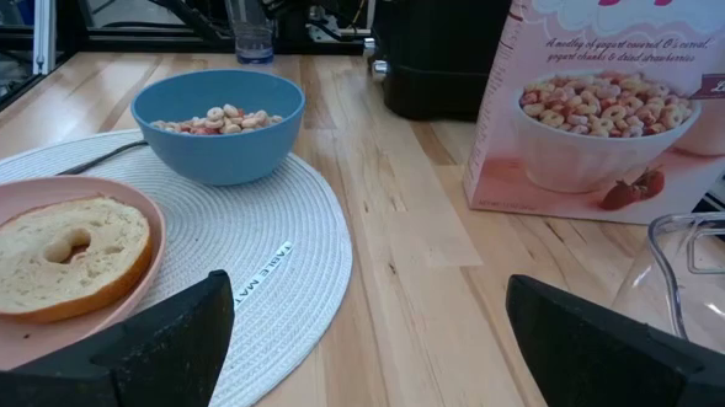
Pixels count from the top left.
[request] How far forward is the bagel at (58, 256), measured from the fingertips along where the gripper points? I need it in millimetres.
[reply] 149 millimetres
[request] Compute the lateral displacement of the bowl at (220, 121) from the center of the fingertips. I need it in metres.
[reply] 0.116 metres left
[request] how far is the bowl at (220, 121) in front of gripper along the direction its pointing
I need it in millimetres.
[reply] 267 millimetres
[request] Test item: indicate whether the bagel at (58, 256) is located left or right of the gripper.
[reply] left
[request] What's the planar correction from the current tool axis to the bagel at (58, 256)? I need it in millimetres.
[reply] 201 millimetres left; 61 millimetres down
